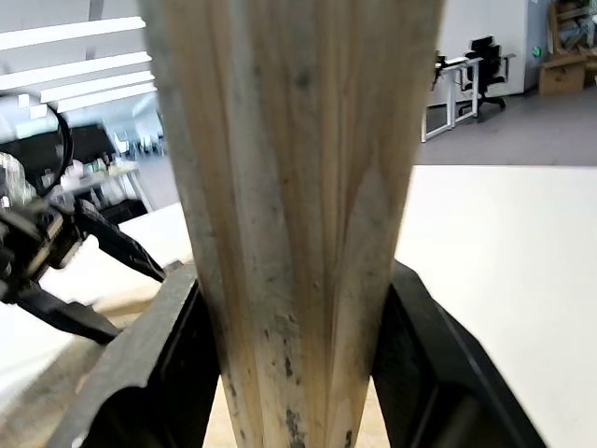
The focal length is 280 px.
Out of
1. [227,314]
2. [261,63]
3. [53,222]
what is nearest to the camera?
[261,63]

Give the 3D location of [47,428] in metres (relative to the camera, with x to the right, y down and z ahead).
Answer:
(-0.162, 0.122, 0.180)

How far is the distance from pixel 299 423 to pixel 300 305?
0.04 m

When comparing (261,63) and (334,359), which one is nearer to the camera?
(261,63)

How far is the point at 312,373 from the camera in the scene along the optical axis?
6.8cm

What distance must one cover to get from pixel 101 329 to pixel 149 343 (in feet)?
0.65

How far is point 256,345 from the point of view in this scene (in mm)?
67

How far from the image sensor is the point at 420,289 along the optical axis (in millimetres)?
65

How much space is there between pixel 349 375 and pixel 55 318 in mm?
220

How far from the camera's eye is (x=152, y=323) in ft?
0.20

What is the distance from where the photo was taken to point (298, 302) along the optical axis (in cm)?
6.0

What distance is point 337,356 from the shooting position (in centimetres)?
6.7

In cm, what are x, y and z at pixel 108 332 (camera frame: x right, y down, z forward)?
(-14.1, 6.8, 21.4)

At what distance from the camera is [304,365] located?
0.07m

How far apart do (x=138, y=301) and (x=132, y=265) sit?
0.04 metres

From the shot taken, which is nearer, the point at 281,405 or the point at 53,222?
the point at 281,405

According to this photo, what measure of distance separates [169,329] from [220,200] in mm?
28

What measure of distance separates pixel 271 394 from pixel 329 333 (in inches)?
0.95

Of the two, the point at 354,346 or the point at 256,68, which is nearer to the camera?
the point at 256,68

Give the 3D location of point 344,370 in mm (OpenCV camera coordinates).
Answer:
(12, 31, 69)

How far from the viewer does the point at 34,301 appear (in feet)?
0.62

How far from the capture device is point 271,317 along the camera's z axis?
0.205 ft

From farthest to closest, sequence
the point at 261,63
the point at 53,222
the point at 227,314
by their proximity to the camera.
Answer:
the point at 53,222 → the point at 227,314 → the point at 261,63
